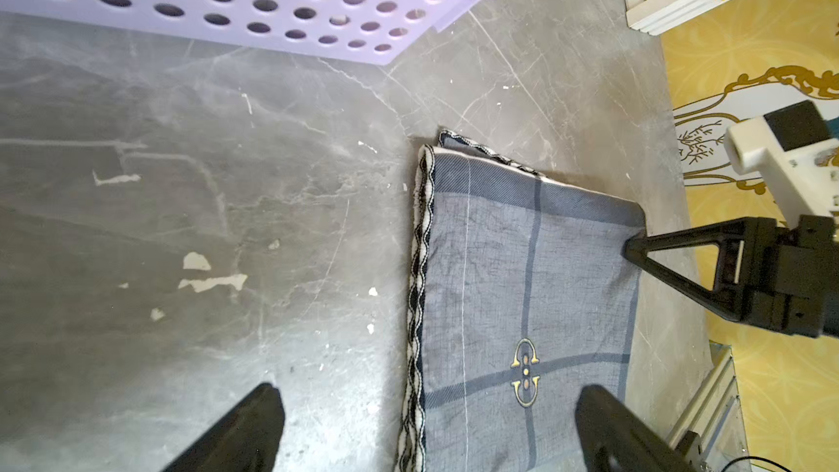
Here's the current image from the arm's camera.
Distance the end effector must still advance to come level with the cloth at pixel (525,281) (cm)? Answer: about 13.3 centimeters
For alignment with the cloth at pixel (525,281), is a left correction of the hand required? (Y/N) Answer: N
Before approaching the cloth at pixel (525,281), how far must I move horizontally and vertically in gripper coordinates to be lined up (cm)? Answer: right by 7.3 centimeters / down by 6.0 centimeters
